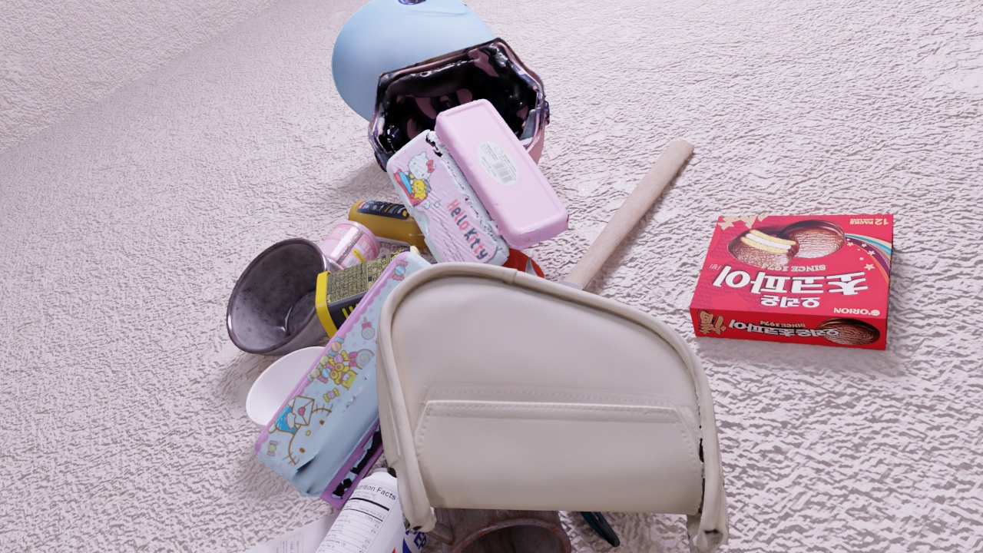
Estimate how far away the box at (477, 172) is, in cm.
77.9
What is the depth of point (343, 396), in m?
0.568
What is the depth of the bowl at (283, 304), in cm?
82.6
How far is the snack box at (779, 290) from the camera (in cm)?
63.6
